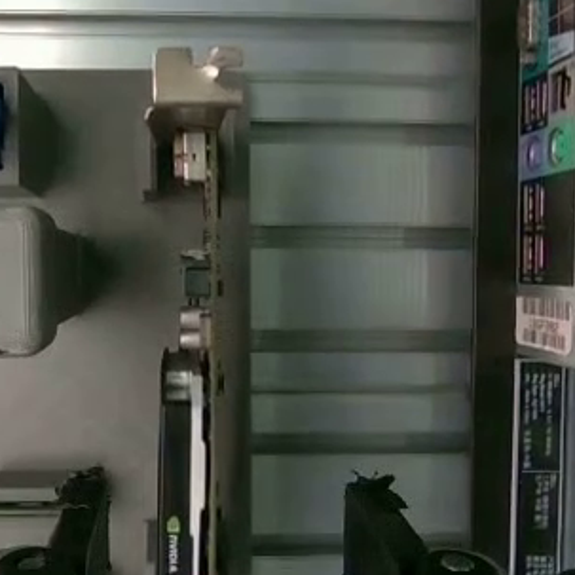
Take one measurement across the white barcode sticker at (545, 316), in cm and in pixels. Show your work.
Physical span ≈ 1.8 cm
Endpoints: (545, 296), (545, 350)
Span in pixels = 350 - 296 = 54 px
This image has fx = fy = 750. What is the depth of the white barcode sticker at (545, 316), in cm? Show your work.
Depth = focal length × physical span / span in pixels = 750 × 1.8 / 54 = 25.0 cm
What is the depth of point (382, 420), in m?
0.29
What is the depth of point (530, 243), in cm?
26.1
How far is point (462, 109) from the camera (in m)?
0.28
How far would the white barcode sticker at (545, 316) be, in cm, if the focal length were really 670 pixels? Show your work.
Depth = focal length × physical span / span in pixels = 670 × 1.8 / 54 = 22.3 cm
